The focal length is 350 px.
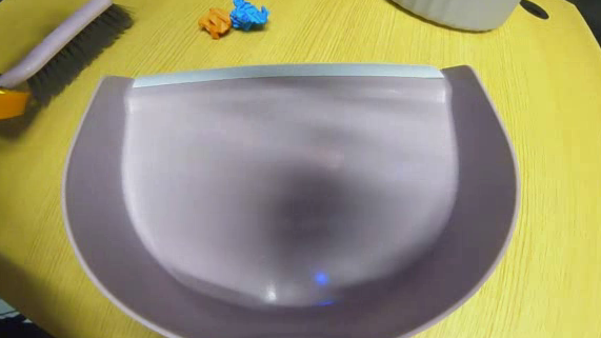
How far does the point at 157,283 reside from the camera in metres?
0.13

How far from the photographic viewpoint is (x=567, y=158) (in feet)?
0.83

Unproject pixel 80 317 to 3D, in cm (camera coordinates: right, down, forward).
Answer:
(-16.2, 12.2, 18.6)

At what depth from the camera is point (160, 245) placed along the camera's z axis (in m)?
0.15

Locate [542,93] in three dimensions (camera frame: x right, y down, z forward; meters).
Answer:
(0.265, -0.097, 0.291)

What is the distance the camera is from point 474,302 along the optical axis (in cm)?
19.7

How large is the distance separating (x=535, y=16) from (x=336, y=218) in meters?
0.50

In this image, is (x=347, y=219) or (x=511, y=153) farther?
(x=347, y=219)

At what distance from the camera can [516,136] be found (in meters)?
0.26

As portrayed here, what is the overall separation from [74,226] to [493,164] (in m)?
0.19

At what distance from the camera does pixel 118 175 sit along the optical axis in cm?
16.2

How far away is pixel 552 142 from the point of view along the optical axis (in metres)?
0.26

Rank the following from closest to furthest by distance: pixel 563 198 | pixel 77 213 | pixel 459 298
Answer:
1. pixel 459 298
2. pixel 77 213
3. pixel 563 198

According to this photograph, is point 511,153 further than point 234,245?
No

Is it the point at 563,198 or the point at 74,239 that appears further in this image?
the point at 563,198

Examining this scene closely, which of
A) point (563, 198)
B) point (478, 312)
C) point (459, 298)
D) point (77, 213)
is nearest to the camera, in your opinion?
point (459, 298)

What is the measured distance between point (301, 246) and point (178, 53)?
0.851ft

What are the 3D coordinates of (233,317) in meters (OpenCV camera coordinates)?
(-0.029, 0.073, 0.132)

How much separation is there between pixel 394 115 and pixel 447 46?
21.7 cm

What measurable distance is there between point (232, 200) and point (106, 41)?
0.982ft

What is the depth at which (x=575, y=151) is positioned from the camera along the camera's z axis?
0.26 metres

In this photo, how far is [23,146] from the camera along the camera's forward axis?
253 mm

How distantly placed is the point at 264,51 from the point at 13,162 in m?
0.28
